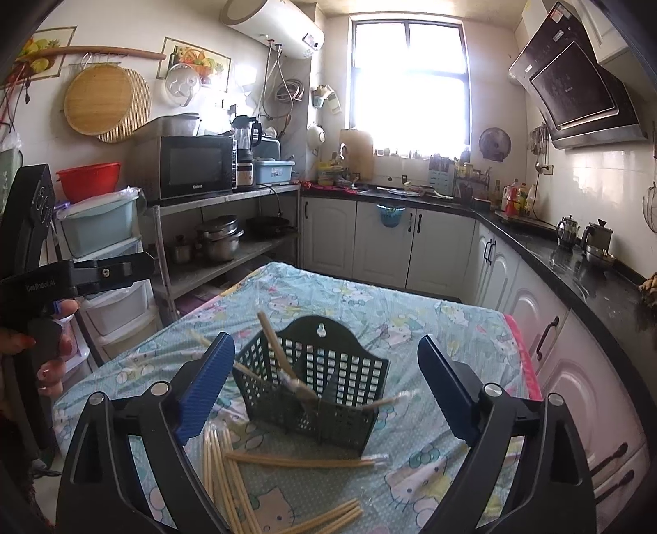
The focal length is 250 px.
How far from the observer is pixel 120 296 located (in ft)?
2.258

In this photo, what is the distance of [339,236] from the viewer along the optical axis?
5.936 ft

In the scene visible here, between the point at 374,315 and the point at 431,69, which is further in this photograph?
the point at 431,69

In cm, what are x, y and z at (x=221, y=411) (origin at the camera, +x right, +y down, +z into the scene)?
(-15.6, 21.0, 31.0)

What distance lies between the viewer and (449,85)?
1.603 meters

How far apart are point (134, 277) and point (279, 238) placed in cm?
158.8

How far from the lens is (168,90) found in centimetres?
90.0

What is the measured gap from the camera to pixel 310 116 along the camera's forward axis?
1845 mm

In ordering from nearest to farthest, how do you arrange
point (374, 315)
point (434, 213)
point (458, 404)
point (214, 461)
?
point (458, 404) < point (214, 461) < point (374, 315) < point (434, 213)

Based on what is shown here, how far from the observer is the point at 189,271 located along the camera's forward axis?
1.111 m

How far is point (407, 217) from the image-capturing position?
157.9 cm

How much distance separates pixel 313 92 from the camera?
176.8 centimetres

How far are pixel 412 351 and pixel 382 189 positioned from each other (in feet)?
5.464

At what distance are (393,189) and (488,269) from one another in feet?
3.441

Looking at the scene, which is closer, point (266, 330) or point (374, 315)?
point (266, 330)

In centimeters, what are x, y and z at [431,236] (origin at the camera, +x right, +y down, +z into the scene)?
(69.5, -22.3, 156.3)

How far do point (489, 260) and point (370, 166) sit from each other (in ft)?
4.430
